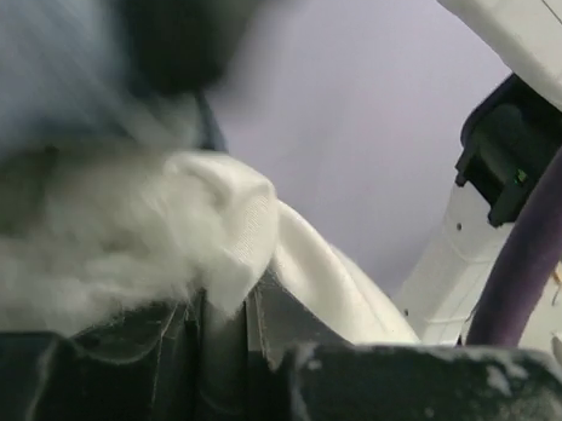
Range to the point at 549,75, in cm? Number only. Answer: 27.5
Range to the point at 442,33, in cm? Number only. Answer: 64.2
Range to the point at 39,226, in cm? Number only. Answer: 10.1
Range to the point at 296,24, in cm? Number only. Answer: 61.9
